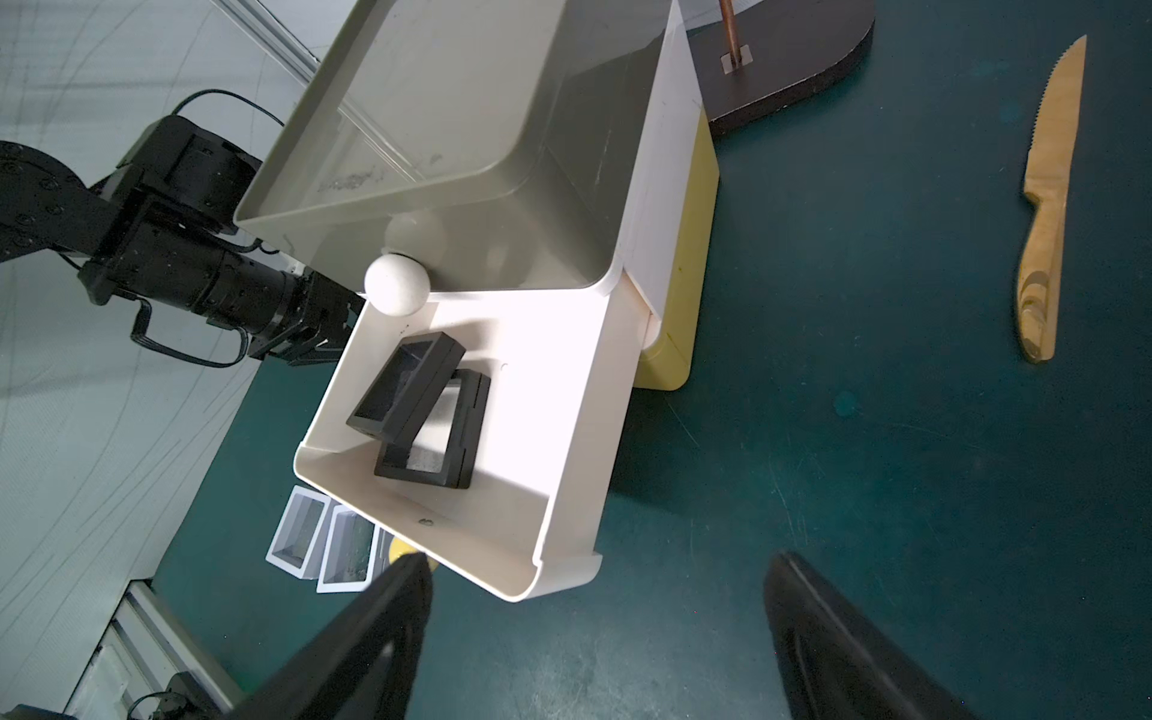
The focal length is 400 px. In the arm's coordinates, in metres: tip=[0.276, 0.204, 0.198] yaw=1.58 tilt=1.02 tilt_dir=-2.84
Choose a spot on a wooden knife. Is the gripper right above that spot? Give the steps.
Wooden knife: at (1047, 206)
Where the gripper would land: (726, 588)
Error right in the picture ≈ 0.219 m
Error up in the picture ≈ 0.191 m
Picture right, in the arm's axes = (cos(yaw), sin(yaw)) = (cos(1.58), sin(1.58)) = (-0.009, 1.000)
Picture up, in the arm's axes = (-sin(yaw), cos(yaw)) = (-1.000, -0.009)
Move = error right · picture right + error up · picture up = 0.219 · (-0.009, 1.000) + 0.191 · (-1.000, -0.009) = (-0.193, 0.217) m
New position = tip + move = (0.276, 0.204) + (-0.193, 0.217) = (0.083, 0.421) m
Length of the move = √((-0.193)² + 0.217²) = 0.290 m
Lined up (within 0.02 m)? 0.290 ≥ 0.02, so no
